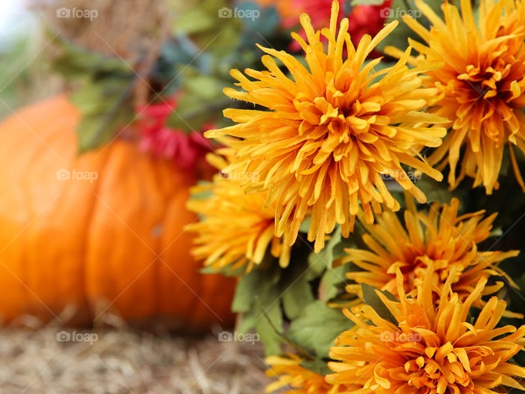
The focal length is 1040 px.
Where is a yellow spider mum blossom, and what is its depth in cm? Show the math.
Location: (329, 132)
Opposite edges: (247, 188), (417, 71)
Size in pixels = sqrt((417 - 247)^2 + (188 - 71)^2) = 206 px
Real size ≈ 11.1 cm
Distance = focal length * real size / size in pixels = 1040 * 11.1 / 206 = 56.0 cm
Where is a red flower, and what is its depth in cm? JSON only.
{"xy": [357, 13], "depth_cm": 70.4}
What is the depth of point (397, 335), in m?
0.57
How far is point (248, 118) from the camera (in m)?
0.56
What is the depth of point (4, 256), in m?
0.92
